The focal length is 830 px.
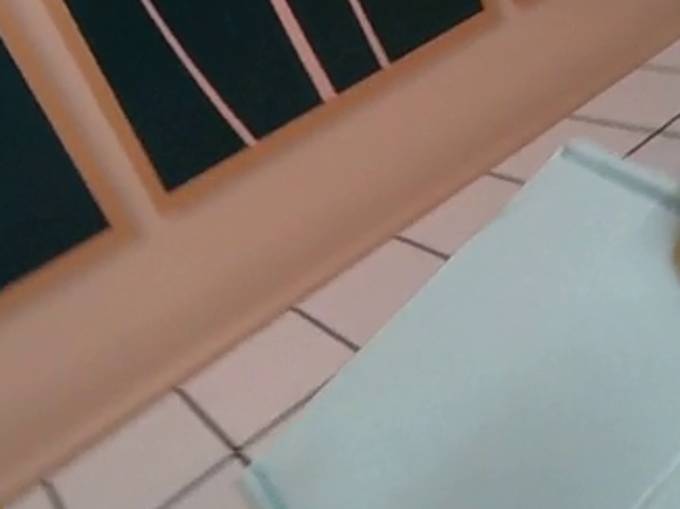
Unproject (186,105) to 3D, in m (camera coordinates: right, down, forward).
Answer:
(-0.104, -0.103, 0.574)

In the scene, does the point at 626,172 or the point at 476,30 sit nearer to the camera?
the point at 626,172

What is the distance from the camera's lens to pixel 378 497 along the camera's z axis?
0.765 feet

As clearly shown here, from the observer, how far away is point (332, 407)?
0.872ft

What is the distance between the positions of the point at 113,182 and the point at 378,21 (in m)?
0.234

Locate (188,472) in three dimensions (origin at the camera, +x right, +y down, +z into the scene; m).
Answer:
(-0.089, 0.130, 0.504)

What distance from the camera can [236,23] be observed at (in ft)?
1.891

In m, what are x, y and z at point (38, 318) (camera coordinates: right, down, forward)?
(-0.198, 0.042, 0.561)

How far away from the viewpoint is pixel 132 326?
1.950 feet

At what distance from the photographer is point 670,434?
189mm

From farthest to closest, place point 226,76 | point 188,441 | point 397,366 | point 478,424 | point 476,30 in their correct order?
point 476,30 > point 226,76 > point 188,441 > point 397,366 > point 478,424

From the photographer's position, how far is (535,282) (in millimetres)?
241

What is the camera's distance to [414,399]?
0.247m

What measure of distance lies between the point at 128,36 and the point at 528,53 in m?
0.351

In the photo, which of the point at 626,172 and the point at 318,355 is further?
the point at 318,355

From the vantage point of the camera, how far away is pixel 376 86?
64.6 centimetres

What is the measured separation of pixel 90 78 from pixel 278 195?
0.160 meters

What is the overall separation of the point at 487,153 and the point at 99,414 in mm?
371

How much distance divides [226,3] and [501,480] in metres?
0.441

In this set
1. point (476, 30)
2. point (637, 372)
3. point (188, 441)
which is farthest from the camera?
point (476, 30)

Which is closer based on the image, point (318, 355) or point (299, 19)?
point (318, 355)

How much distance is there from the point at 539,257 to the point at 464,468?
6.7 cm

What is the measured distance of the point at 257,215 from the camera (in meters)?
0.622
